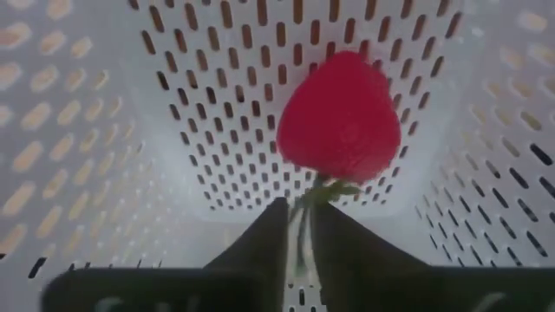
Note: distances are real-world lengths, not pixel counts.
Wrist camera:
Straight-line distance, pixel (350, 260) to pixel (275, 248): two centimetres.
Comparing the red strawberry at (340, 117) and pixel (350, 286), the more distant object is the red strawberry at (340, 117).
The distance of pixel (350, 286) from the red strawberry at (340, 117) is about six centimetres.
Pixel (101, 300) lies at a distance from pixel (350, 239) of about five centimetres.
